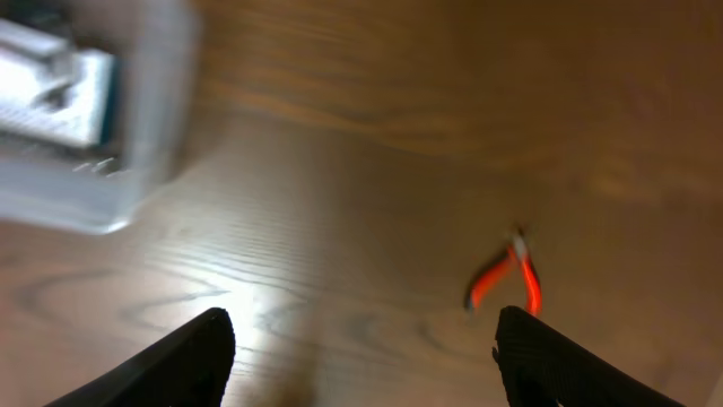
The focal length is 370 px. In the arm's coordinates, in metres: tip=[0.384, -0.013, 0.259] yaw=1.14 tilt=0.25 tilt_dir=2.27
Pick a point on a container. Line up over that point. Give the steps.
Container: pixel (107, 170)
Where the gripper would land: (329, 182)
Gap right in the image ≈ -0.206 m
Gap up in the image ≈ 0.012 m
Image right, in the arm's axes = (cos(yaw), sin(yaw)) = (cos(1.14), sin(1.14)) = (0.418, 0.909)
Image up, in the arm's axes = (-sin(yaw), cos(yaw)) = (-0.909, 0.418)
Move = gap right * image right + gap up * image up = -0.206 * (0.418, 0.909) + 0.012 * (-0.909, 0.418) = (-0.097, -0.182) m
Goal = tip + move = (0.384, -0.013) + (-0.097, -0.182) = (0.287, -0.195) m
Distance to move = sqrt((-0.097)^2 + (-0.182)^2) = 0.206 m
Lined up before moving (within 0.02 m)? 0.206 >= 0.02, so no
